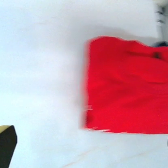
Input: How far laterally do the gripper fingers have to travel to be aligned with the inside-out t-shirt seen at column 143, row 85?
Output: right 3.7 inches
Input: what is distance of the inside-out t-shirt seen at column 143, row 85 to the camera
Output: 11.4 inches
